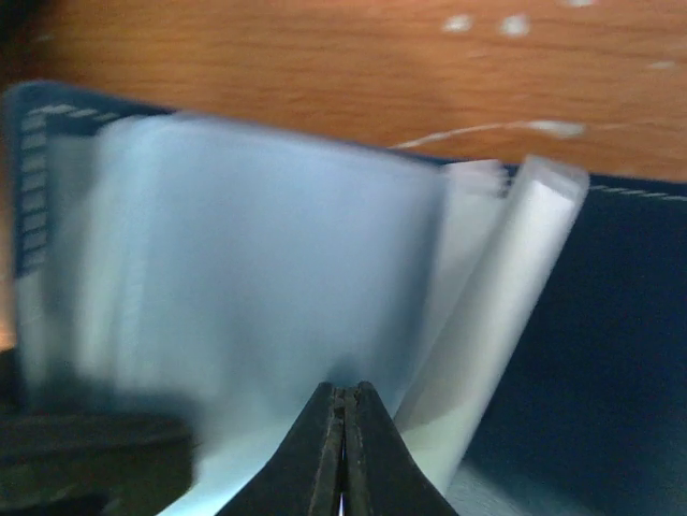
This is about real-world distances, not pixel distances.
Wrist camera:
Measured point to point, the spot at (477, 442) and the spot at (662, 273) are 6cm apart.
The spot at (668, 209) and the spot at (546, 285) are 3cm apart.
Relative to the camera, the spot at (668, 209) sits at a depth of 9cm.
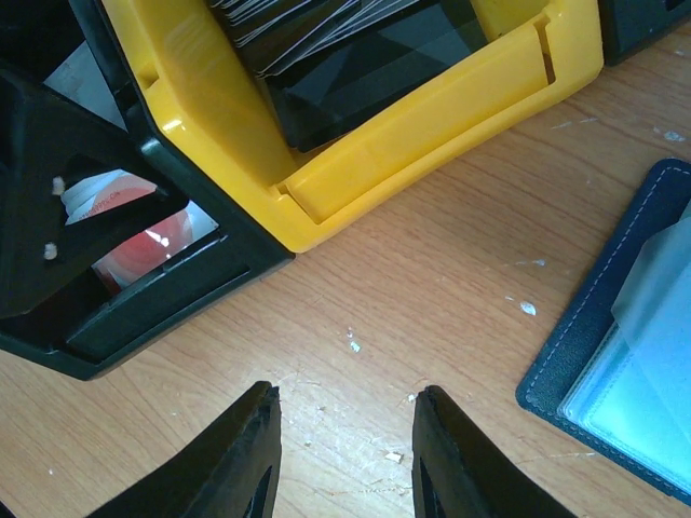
Measured point to point, the spot at (69, 50) and the spot at (85, 146) are 13cm apart.
The spot at (193, 89) and the spot at (403, 112) are 6cm apart.
Relative to the camera, the spot at (69, 50) sits at a depth of 21cm.
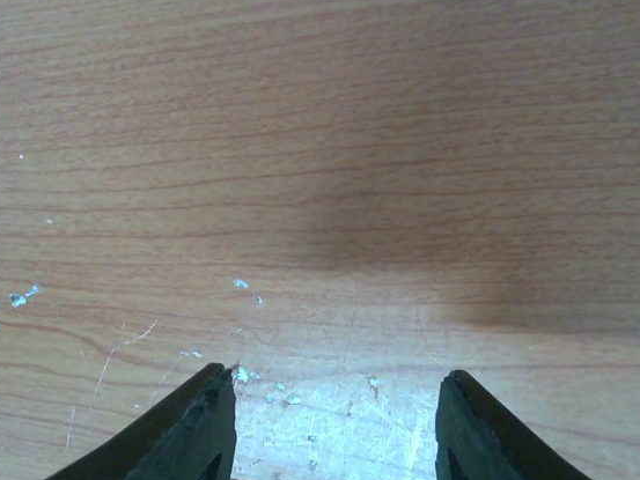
Measured point to point, the spot at (30, 26) and the spot at (484, 259) are 14cm apart.
The spot at (5, 429) and the spot at (435, 403) are 15cm apart.
Relative to the camera, the spot at (435, 403) sits at a depth of 12cm.
